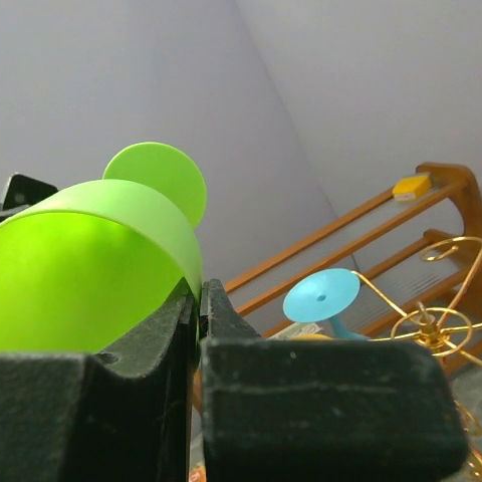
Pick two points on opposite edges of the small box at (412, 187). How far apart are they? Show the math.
Real size ≈ 5.3 cm
Opposite edges: (393, 192), (431, 183)
Size in the image = √((431 - 393)² + (192 - 183)²) = 39 px
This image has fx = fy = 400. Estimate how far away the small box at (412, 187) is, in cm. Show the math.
Distance = focal length · real size / size in the image = 400 · 5.3 / 39 = 54.4 cm
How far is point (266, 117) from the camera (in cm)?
85.0
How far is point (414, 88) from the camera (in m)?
0.62
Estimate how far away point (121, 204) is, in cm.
12.7
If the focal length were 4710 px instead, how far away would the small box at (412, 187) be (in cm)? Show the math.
Distance = focal length · real size / size in the image = 4710 · 5.3 / 39 = 640.1 cm
